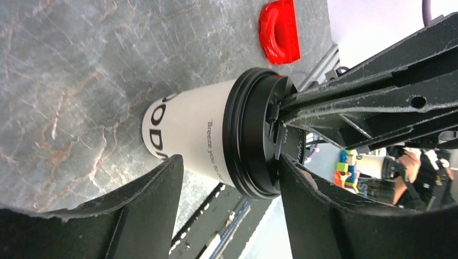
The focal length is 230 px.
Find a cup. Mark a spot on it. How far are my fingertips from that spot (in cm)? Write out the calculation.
Where the fingertips would meet: pixel (229, 159), depth ≈ 14.9 cm
Cup: pixel (214, 123), depth ≈ 14.0 cm
Forward = object depth - fingertip depth = 14.0 - 14.9 = -0.9 cm
Right of the fingertips ≈ -0.9 cm
Down from the fingertips ≈ -2.2 cm
Distance = sqrt(forward^2 + right^2 + down^2) = sqrt((-0.9)^2 + (-0.9)^2 + (-2.2)^2) = 2.5 cm
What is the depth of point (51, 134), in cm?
15.6
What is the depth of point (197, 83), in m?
0.255
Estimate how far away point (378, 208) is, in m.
0.066
